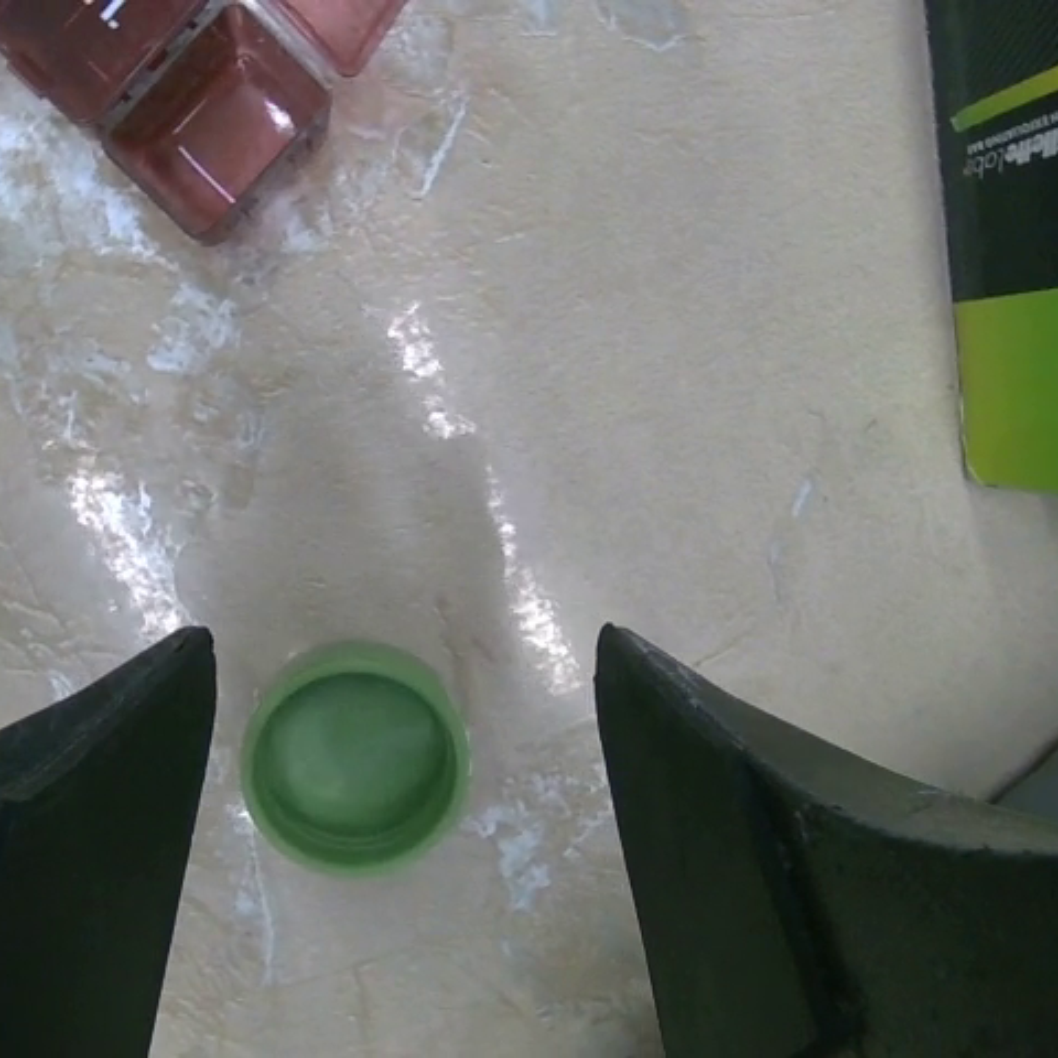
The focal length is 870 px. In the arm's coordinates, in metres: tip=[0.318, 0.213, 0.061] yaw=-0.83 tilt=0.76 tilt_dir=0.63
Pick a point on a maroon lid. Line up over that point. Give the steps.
Maroon lid: pixel (78, 49)
Going straight down, the gripper lands at: (383, 593)
Gap right in the image ≈ -0.056 m
Gap up in the image ≈ 0.106 m
Image right, in the arm's axes = (cos(yaw), sin(yaw)) = (cos(-0.83), sin(-0.83)) = (0.675, -0.738)
Image up, in the arm's axes = (-sin(yaw), cos(yaw)) = (0.738, 0.675)
Move = gap right × image right + gap up × image up = -0.056 × (0.675, -0.738) + 0.106 × (0.738, 0.675) = (0.040, 0.113) m
Goal = tip + move = (0.318, 0.213) + (0.040, 0.113) = (0.358, 0.326) m
Distance to move = √(0.040² + 0.113²) = 0.120 m
Lined up to begin with (within 0.02 m)? 0.120 ≥ 0.02, so no
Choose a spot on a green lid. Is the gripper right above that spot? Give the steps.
Green lid: pixel (358, 739)
Going straight down, the gripper lands at: (383, 593)
Gap right in the image ≈ -0.006 m
Gap up in the image ≈ -0.034 m
Image right, in the arm's axes = (cos(yaw), sin(yaw)) = (cos(-0.83), sin(-0.83)) = (0.675, -0.738)
Image up, in the arm's axes = (-sin(yaw), cos(yaw)) = (0.738, 0.675)
Move = gap right × image right + gap up × image up = -0.006 × (0.675, -0.738) + (-0.034) × (0.738, 0.675) = (-0.029, -0.019) m
Goal = tip + move = (0.318, 0.213) + (-0.029, -0.019) = (0.289, 0.194) m
Distance to move = √((-0.029)² + (-0.019)²) = 0.035 m
Lined up (within 0.02 m)? 0.035 ≥ 0.02, so no
